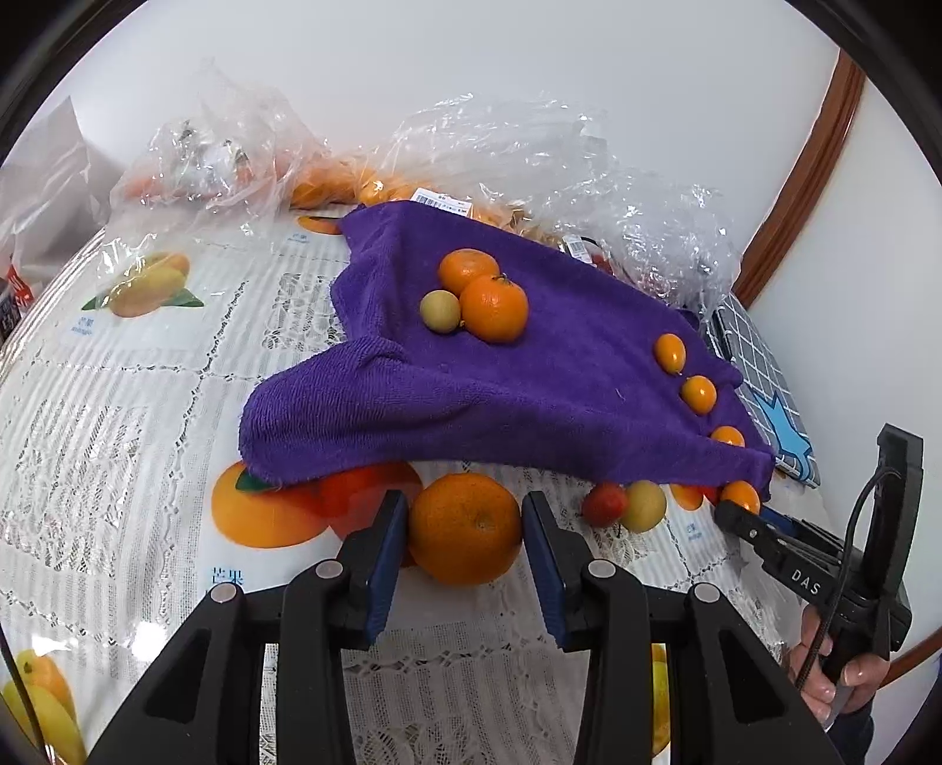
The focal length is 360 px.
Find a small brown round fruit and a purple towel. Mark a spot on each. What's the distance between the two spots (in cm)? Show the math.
Small brown round fruit: pixel (440, 309), depth ~ 19.7 cm
Purple towel: pixel (596, 343), depth ~ 27.9 cm
Gap in the image plane ~ 12.2 cm
Depth gap = 27.9 - 19.7 = 8.2 cm
Total distance = sqrt(gap in the image plane**2 + depth gap**2) = sqrt(12.2**2 + 8.2**2) = 14.7 cm
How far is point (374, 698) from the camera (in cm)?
8.4
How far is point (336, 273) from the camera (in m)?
0.220
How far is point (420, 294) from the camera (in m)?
0.228
